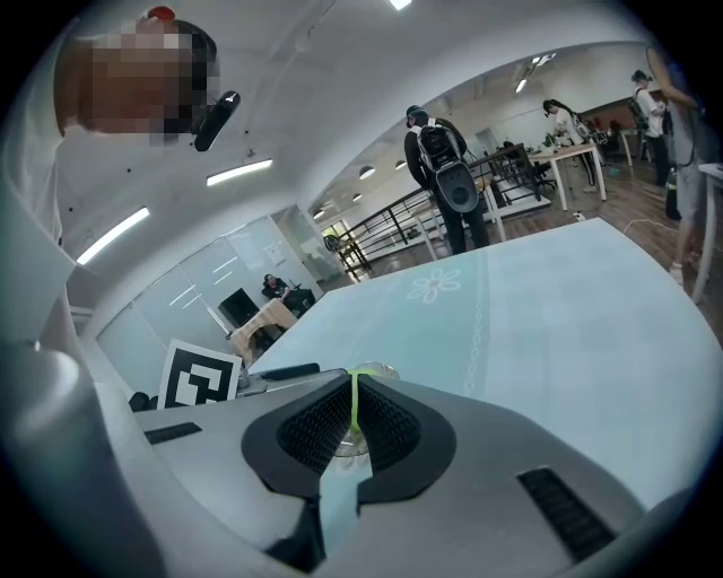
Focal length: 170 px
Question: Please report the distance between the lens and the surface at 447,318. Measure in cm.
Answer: The camera is 31.5 centimeters from the surface at 447,318.

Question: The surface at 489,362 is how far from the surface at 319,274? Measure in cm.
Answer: Roughly 425.3 centimeters in a straight line.

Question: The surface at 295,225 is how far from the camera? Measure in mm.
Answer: Looks like 3720 millimeters.

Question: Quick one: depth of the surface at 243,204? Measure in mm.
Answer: Depth: 2843 millimeters.

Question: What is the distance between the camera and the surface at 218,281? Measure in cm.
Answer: 254.2 centimeters, roughly.

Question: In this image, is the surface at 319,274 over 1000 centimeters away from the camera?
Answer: no

